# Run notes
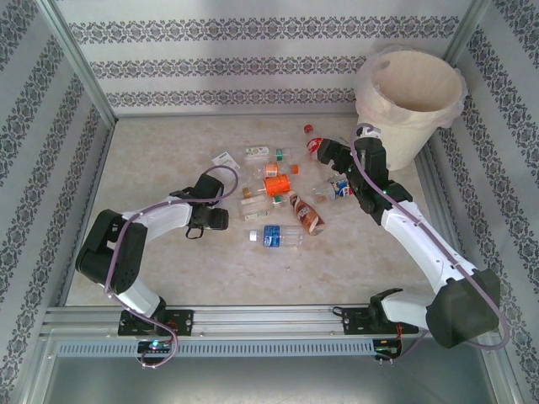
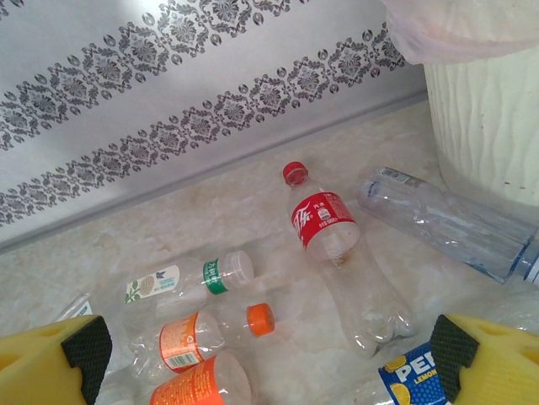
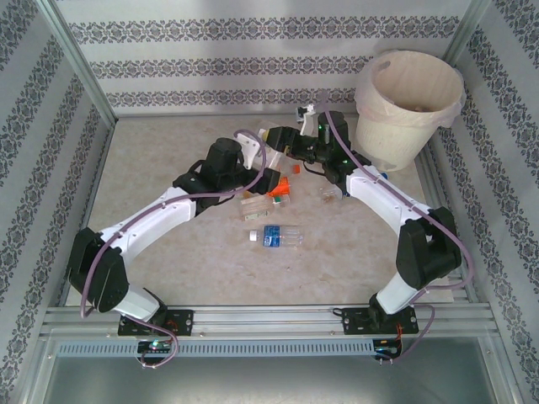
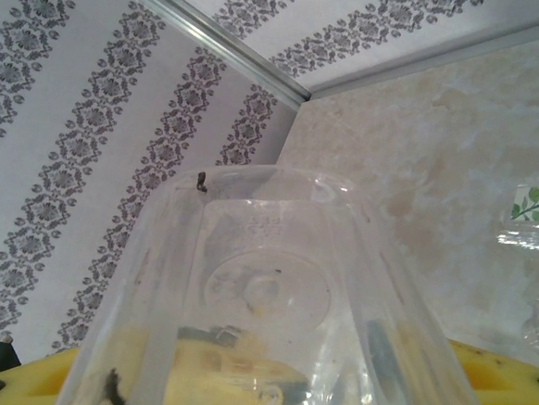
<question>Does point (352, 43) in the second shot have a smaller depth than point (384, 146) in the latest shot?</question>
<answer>Yes</answer>
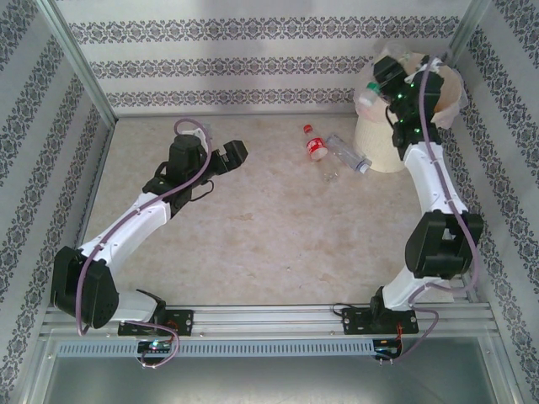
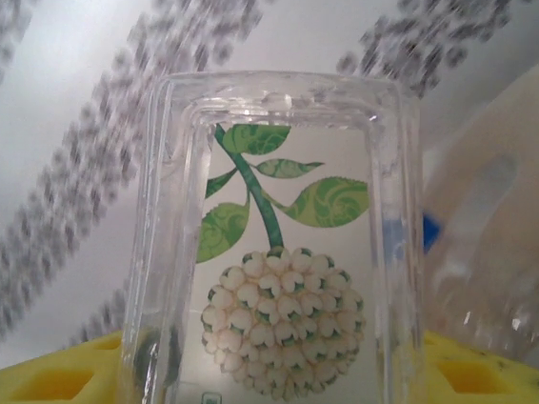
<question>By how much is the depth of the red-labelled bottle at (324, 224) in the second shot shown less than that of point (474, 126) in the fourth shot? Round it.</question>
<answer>7 centimeters</answer>
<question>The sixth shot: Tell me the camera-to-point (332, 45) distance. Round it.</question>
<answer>29 centimeters</answer>
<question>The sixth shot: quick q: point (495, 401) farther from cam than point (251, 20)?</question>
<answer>No</answer>
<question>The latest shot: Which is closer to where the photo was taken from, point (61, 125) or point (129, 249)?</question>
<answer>Point (61, 125)</answer>
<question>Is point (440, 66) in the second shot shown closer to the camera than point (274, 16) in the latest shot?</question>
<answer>Yes</answer>
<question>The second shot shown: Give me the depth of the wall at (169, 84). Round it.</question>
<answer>46 centimeters</answer>
